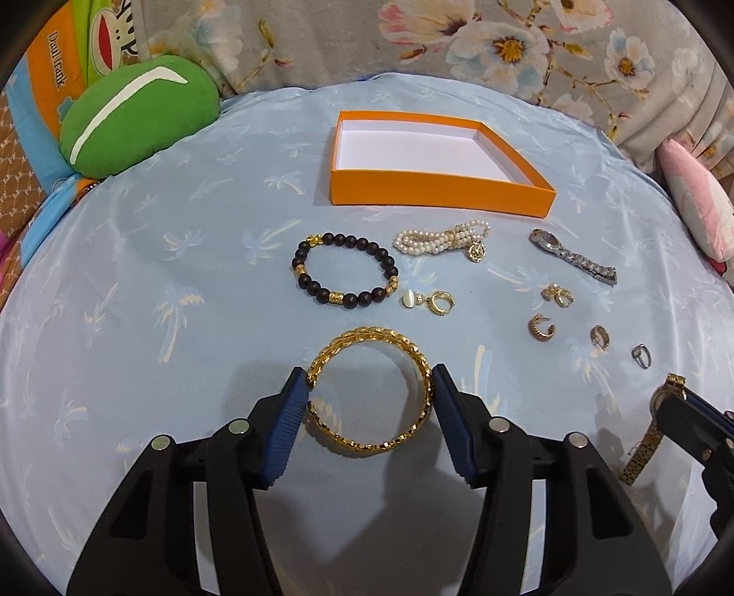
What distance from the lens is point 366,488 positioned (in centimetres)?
9.9

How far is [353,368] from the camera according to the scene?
0.441 feet

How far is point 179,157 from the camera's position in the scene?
31.2 centimetres

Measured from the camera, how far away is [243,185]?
247 millimetres

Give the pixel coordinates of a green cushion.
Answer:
[138,110]

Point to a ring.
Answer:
(641, 356)

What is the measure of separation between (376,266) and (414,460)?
0.116 m

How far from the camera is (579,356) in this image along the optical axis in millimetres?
138

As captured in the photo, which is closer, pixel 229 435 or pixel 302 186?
pixel 229 435

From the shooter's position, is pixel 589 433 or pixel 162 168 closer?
pixel 589 433

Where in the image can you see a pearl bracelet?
(431, 239)

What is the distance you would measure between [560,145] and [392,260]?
457 millimetres

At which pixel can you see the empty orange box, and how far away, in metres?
[441, 195], 0.215 metres

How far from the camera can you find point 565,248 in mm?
198

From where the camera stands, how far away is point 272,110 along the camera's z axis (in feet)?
1.226

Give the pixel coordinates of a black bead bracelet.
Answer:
(349, 240)

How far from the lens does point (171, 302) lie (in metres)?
0.154

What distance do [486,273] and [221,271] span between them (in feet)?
0.586

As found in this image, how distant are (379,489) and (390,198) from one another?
0.655 feet

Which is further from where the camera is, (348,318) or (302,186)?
(302,186)

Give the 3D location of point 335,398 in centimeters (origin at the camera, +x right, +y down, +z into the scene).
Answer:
(-1.5, 4.6, 12.5)

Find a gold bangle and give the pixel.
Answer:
[413, 353]

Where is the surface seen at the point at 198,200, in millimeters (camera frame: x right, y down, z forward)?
(-167, -97, 232)
